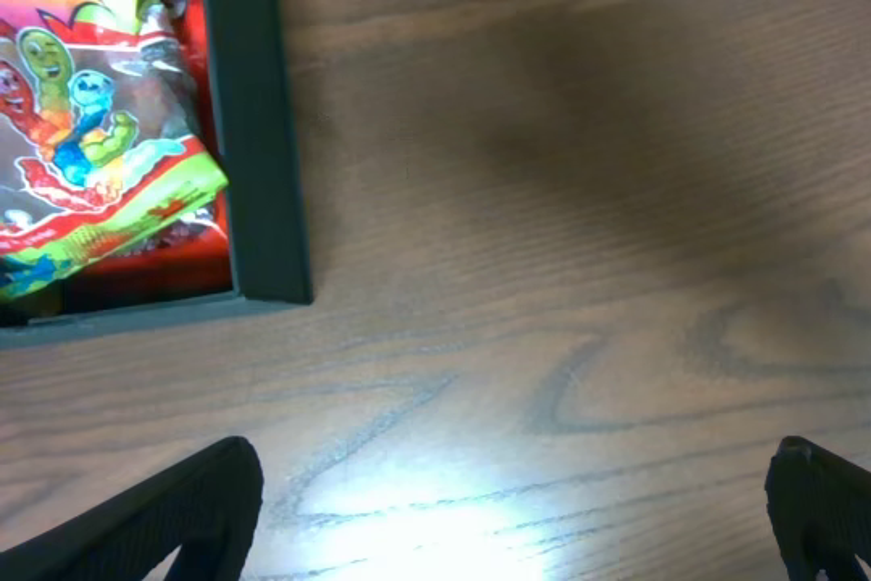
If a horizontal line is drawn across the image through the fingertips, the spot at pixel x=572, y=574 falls below it.
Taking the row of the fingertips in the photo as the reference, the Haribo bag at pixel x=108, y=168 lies above it.
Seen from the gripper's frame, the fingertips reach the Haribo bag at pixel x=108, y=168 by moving 14.5 cm to the left, 3.3 cm up and 11.4 cm forward.
